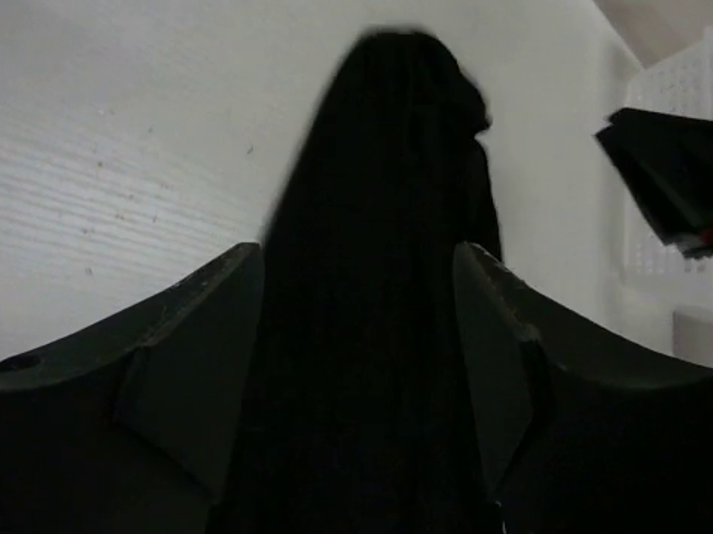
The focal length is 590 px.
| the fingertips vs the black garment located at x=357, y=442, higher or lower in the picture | higher |
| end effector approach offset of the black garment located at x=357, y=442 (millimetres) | 20 |
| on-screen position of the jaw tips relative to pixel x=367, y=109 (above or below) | below |
